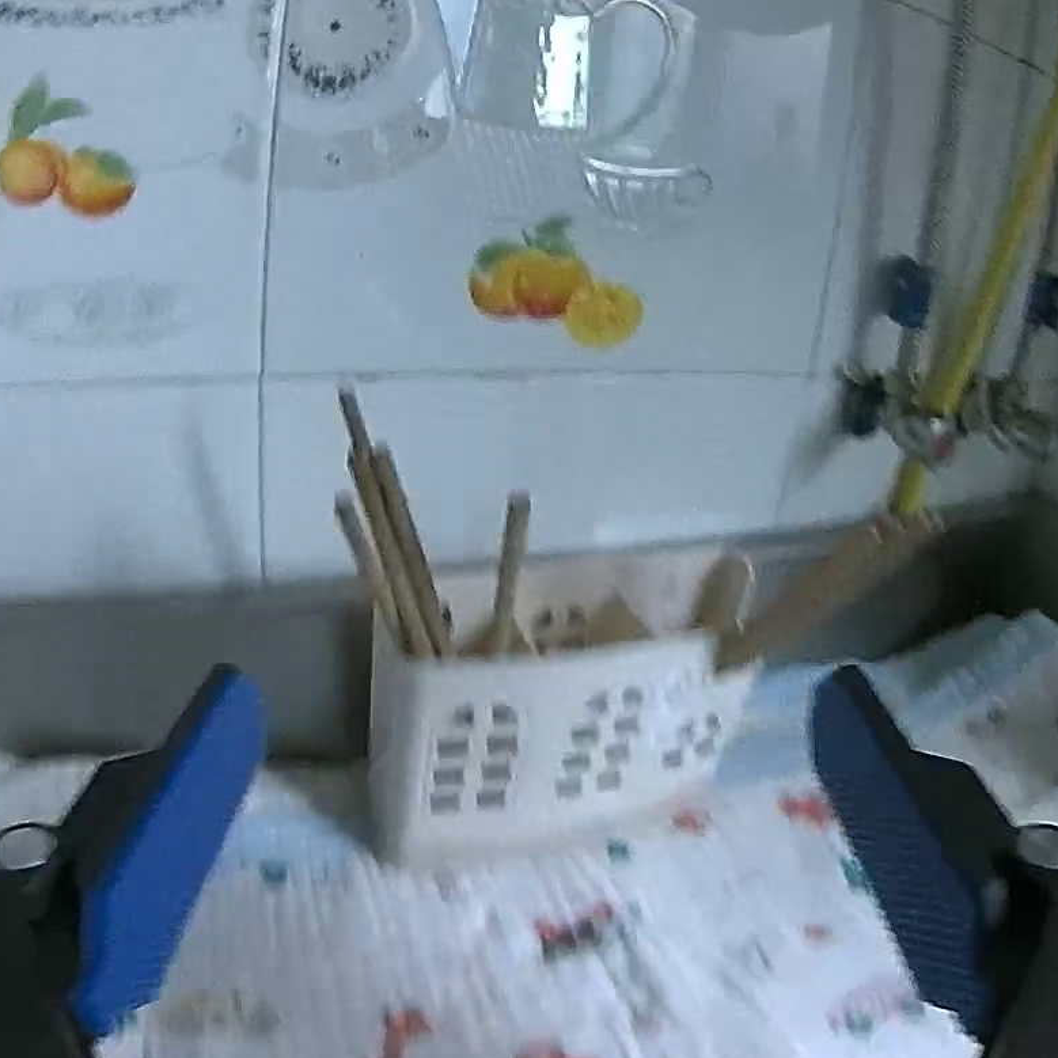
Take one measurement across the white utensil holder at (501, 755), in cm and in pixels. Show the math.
Actual span ≈ 16.4 cm
Edges: (371, 758), (711, 654)
Apparent span = √((711 - 371)² + (758 - 654)²) = 356 px
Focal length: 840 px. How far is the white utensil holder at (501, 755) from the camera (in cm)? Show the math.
Distance from the camera = focal length × actual span / apparent span = 840 × 16.4 / 356 = 38.7 cm
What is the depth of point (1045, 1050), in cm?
4.7
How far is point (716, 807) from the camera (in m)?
0.45
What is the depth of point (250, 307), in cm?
36.0
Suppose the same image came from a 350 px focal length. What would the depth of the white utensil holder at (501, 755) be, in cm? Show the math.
Distance from the camera = focal length × actual span / apparent span = 350 × 16.4 / 356 = 16.1 cm
